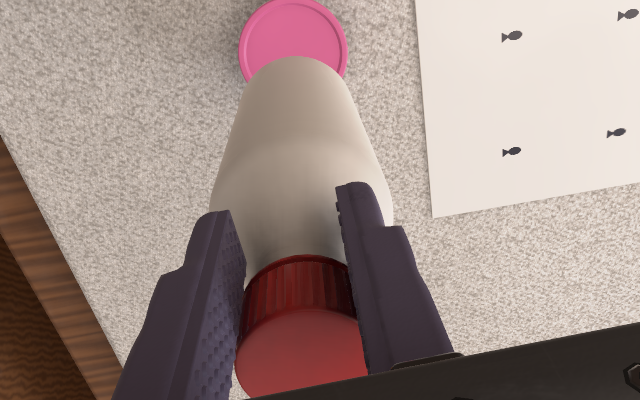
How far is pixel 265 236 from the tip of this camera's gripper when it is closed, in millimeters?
10

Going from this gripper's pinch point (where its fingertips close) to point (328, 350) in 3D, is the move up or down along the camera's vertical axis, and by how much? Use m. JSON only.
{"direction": "down", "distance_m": 0.030}

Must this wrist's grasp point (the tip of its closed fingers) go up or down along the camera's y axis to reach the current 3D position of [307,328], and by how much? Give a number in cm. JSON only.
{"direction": "down", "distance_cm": 2.4}

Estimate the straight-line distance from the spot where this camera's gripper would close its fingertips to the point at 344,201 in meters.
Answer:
0.023

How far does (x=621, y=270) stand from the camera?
25.18 inches

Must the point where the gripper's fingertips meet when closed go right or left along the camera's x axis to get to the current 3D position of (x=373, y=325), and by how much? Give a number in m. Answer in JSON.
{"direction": "right", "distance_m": 0.019}

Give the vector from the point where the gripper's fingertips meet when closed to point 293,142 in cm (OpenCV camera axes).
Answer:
(0.0, -2.8, 2.3)

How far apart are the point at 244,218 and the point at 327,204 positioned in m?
0.028

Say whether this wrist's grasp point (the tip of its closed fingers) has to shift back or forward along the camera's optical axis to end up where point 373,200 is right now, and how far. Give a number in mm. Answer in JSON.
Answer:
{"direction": "back", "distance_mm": 18}

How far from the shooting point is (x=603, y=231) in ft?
2.007

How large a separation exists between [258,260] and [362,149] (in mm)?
61

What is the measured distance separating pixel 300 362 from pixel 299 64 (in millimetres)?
194

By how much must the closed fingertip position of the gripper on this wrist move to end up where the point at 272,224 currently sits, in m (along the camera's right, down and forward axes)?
(-0.006, 0.000, 0.006)

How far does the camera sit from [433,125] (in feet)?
1.761

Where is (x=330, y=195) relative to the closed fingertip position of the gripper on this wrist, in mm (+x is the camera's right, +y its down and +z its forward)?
(13, -9, 12)

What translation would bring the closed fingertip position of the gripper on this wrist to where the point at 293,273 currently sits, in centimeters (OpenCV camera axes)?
(0.2, 1.2, -1.9)

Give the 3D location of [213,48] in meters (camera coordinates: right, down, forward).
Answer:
(-0.104, -0.148, 0.493)

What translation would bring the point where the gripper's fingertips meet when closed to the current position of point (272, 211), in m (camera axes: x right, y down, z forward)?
(-0.006, -0.004, 0.009)

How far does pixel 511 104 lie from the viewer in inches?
20.91

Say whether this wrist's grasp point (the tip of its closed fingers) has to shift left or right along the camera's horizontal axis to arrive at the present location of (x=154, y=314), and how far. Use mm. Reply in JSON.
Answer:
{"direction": "left", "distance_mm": 26}
